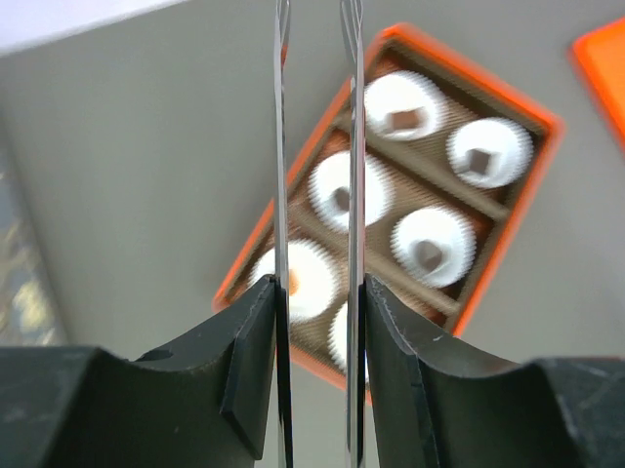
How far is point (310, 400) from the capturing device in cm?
37.2

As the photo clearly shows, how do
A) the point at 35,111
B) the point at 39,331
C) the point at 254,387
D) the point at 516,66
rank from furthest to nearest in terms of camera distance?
the point at 516,66 > the point at 35,111 > the point at 39,331 > the point at 254,387

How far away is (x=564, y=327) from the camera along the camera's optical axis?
400 mm

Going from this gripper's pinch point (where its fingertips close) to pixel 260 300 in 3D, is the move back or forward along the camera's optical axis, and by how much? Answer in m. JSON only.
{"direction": "back", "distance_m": 0.035}

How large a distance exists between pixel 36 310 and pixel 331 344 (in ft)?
0.926

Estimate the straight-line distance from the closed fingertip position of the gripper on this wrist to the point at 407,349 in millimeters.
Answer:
74

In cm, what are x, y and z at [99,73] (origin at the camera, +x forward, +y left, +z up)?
(40.1, 23.2, 17.1)

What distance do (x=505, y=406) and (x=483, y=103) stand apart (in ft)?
1.352

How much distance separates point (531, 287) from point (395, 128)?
223 mm

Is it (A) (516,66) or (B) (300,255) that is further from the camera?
(A) (516,66)

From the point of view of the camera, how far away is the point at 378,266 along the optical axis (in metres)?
0.356

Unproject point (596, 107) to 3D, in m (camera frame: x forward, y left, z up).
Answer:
(0.436, -0.322, 0.147)

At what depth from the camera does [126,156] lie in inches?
15.37

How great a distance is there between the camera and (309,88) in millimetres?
414

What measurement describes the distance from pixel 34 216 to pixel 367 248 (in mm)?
333

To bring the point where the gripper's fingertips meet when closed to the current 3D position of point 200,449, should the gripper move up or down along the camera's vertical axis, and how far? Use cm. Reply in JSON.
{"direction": "down", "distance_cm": 1.7}

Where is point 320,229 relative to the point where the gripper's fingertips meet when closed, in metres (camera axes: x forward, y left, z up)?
(0.200, -0.002, 0.024)

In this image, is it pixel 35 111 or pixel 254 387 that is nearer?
pixel 254 387

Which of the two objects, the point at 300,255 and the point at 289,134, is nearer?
the point at 300,255

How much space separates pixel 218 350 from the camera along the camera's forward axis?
7.6 centimetres

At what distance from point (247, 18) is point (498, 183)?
0.325 m

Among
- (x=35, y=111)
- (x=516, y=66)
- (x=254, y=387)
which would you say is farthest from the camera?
(x=516, y=66)

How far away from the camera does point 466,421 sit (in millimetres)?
49

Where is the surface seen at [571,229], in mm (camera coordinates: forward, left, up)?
(415, -279, 6)

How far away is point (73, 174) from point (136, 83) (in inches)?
4.53

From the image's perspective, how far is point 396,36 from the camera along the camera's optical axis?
37.7cm

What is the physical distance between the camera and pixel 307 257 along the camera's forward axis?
1.192 ft
